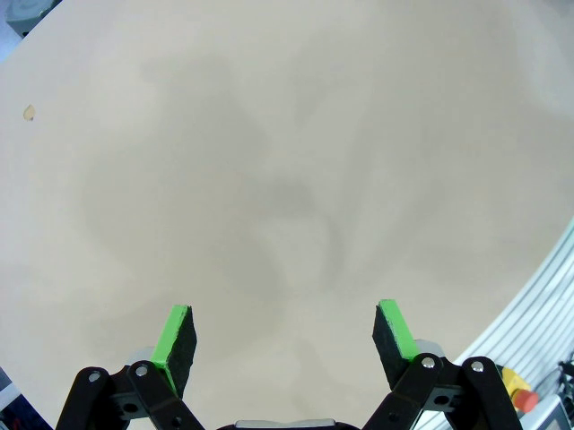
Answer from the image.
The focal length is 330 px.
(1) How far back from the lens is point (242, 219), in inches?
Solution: About 10.7 in.
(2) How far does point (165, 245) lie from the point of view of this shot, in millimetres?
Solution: 269 mm, roughly.
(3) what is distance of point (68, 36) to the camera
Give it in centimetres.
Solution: That's 24.8 cm.
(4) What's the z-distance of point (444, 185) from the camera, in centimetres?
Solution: The camera is 28.5 cm from point (444, 185).
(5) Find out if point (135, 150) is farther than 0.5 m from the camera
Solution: nope
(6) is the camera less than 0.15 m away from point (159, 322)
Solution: nope
